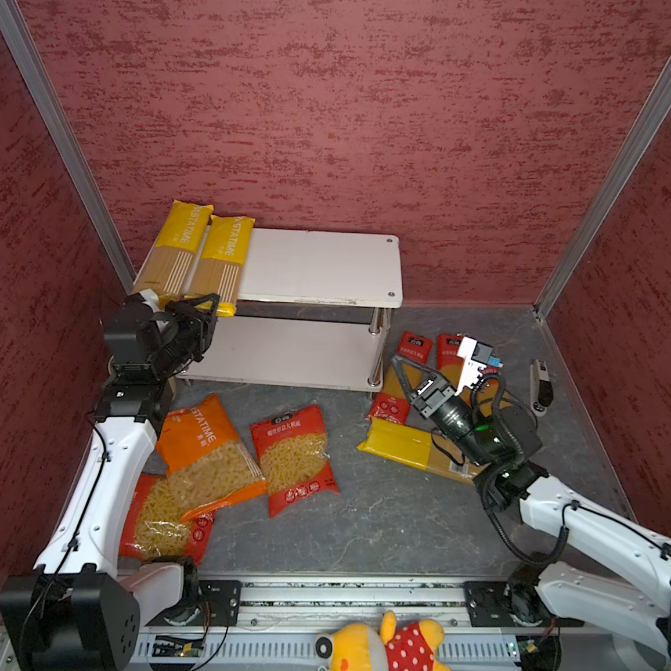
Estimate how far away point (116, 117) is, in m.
0.862
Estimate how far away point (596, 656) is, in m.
0.715
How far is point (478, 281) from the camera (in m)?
1.194
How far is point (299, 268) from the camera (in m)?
0.820
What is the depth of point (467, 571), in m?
0.799
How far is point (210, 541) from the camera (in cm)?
81.3
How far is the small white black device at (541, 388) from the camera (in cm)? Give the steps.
Real size ≈ 14.6 cm
Opposite edges: (541, 360), (541, 417)
Apparent size = 417 - 360 = 57 px
Focal length ≈ 420 px
Depth = focal length * real size / apparent size = 420 * 14.6 / 57 = 107.6 cm
